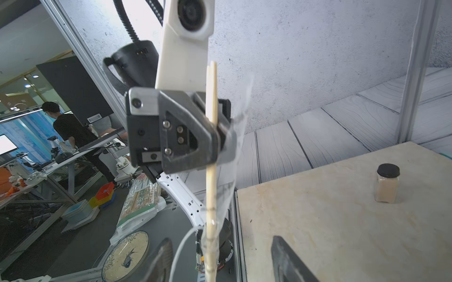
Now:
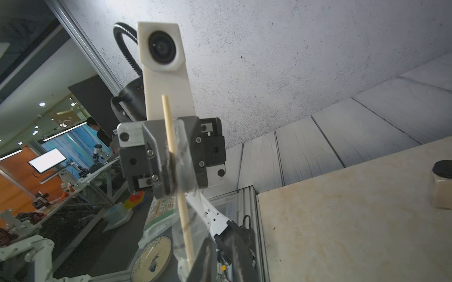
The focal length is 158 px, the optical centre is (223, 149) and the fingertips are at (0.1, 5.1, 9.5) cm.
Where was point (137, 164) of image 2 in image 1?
[145, 135]
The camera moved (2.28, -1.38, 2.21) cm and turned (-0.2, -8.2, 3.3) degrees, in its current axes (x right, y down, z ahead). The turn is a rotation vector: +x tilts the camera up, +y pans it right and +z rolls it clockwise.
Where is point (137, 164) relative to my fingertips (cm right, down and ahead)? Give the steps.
In image 1: (145, 135)
Lens distortion: small
Corrected for the turn = (145, 135) rotated by (0.2, 8.2, -3.3) degrees = (171, 139)
Shift in x = 171 - 137 = 34 px
Pixels from centre = 171 - 223 = -52 px
Depth = (focal length * move right - pixels from centre * move ahead) / shift = (158 * 2.28 - (-52) * 2.21) / 34 = (360.24 - (-114.92)) / 34 = 475.16 / 34 = 14.0 cm
Right of the camera = (x - centre x) * depth / focal length = (137 - 223) * 14.0 / 158 = -7.6 cm
Down from the camera = (y - centre y) * depth / focal length = (164 - 149) * 14.0 / 158 = 1.3 cm
From the fingertips = (right, down, depth) - fingertips = (-7.6, 1.3, 14.0) - (0.1, 5.1, 9.5) = (-7.7, -3.8, 4.5) cm
Between the fingers? no
